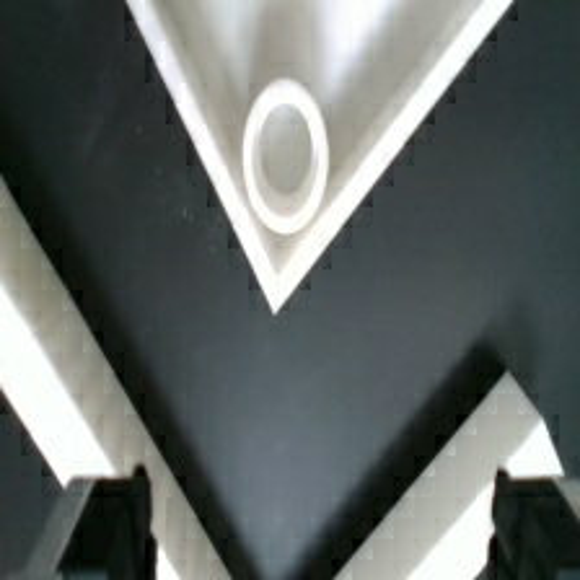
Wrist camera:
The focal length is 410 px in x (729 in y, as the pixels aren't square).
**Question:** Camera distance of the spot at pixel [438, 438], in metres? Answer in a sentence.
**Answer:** The camera sees the spot at pixel [438, 438] at a depth of 0.21 m.

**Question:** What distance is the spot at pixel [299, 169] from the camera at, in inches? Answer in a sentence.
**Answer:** In camera coordinates, the spot at pixel [299, 169] has a depth of 7 in.

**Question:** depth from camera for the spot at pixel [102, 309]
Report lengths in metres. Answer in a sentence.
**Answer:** From the lens, the spot at pixel [102, 309] is about 0.19 m away.

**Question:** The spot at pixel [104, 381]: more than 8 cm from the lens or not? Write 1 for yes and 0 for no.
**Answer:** 1

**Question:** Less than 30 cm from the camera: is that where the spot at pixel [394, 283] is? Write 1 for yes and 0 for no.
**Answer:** 1

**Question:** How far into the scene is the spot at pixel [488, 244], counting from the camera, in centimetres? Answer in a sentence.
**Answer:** The distance from the camera to the spot at pixel [488, 244] is 19 cm.

